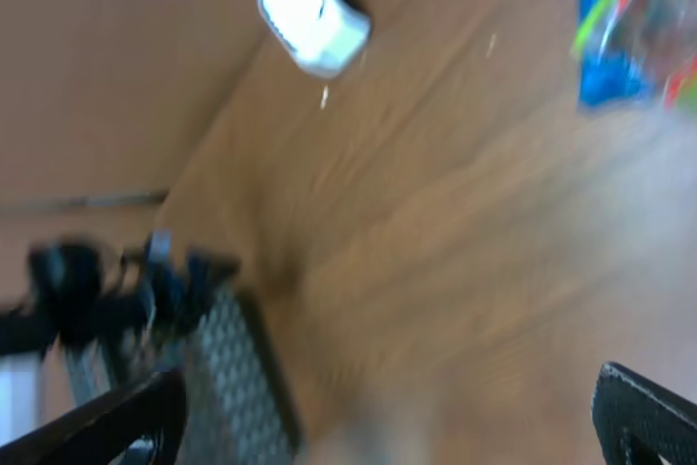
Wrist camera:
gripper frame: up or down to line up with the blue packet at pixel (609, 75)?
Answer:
up
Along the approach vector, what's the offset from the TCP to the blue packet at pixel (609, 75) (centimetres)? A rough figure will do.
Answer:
30
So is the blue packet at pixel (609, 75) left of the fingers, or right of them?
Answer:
right
